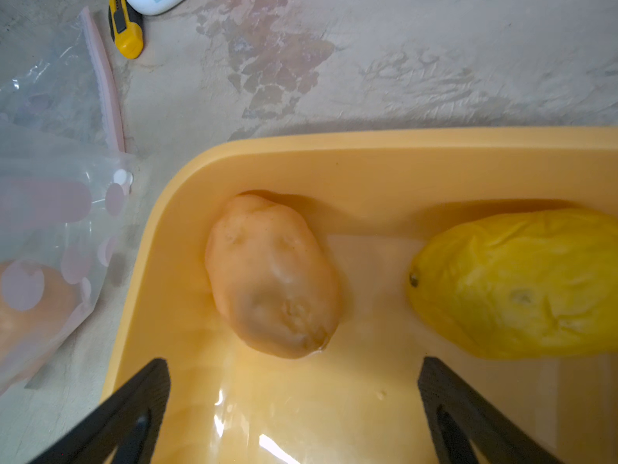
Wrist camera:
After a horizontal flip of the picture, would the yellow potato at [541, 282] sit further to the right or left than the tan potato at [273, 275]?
left
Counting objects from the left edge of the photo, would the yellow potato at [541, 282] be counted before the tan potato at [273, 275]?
no
